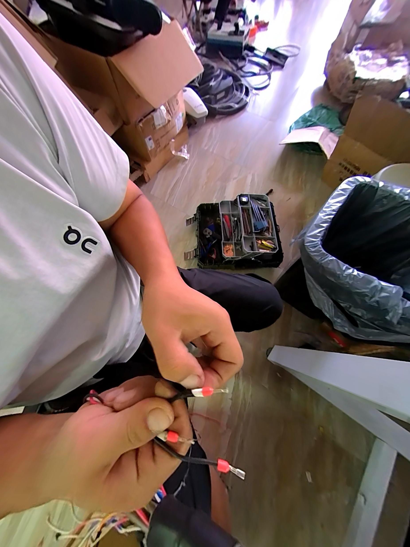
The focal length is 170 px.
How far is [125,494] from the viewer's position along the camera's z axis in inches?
4.32

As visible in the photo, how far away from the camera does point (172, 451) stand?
12.0 cm

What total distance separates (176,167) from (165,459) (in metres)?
1.64

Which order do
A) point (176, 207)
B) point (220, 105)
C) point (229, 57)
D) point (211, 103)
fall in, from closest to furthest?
1. point (176, 207)
2. point (211, 103)
3. point (220, 105)
4. point (229, 57)

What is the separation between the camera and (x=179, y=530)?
15.0 cm

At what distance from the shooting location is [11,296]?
145 millimetres

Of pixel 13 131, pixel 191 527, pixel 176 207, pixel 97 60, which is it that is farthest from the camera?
pixel 176 207

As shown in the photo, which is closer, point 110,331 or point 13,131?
point 13,131

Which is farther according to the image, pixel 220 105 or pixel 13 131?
pixel 220 105

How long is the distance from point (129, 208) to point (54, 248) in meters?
0.12

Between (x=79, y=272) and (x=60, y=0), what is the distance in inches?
50.45

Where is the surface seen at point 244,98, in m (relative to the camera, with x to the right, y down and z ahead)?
(0.356, -1.575, 1.551)

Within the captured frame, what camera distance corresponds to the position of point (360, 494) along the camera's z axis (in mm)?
569

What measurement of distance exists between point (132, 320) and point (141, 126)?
3.974ft

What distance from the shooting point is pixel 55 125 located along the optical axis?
14.8 cm

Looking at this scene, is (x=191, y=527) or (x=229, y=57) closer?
(x=191, y=527)

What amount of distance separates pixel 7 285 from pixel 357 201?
88.7 cm

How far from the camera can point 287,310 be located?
37.90 inches

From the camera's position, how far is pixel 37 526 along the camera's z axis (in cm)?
80.5

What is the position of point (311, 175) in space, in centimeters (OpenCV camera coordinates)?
(78.5, -72.4, 127.3)

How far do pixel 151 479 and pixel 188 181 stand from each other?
1560mm

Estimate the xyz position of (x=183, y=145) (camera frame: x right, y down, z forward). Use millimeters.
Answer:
(-165, -976, 1318)

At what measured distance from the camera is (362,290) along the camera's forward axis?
45.8cm
